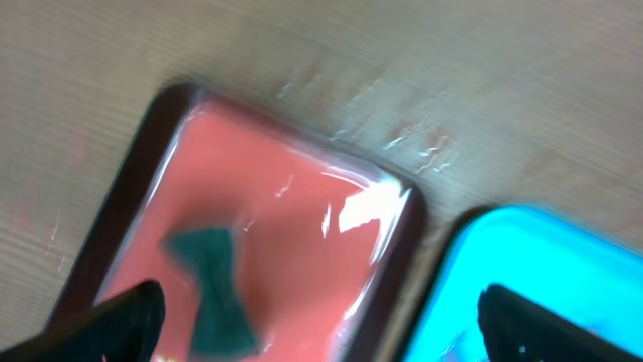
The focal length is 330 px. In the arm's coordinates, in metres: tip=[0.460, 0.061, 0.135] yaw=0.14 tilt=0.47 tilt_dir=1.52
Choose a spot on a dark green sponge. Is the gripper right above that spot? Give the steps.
Dark green sponge: at (199, 247)
Where the gripper would land: (301, 230)
Gap right in the picture ~ -0.070 m
Gap up in the picture ~ -0.012 m
Picture right, in the arm's axes = (cos(yaw), sin(yaw)) = (cos(0.14), sin(0.14)) = (0.990, 0.140)
Picture up, in the arm's axes = (-sin(yaw), cos(yaw)) = (-0.140, 0.990)
Move = gap right * picture right + gap up * picture up = -0.070 * (0.990, 0.140) + (-0.012) * (-0.140, 0.990) = (-0.068, -0.022) m
Goal = tip + move = (0.460, 0.061) + (-0.068, -0.022) = (0.392, 0.039) m
Length of the move = sqrt((-0.068)**2 + (-0.022)**2) = 0.071 m
Lined up (within 0.02 m)? 0.071 >= 0.02, so no
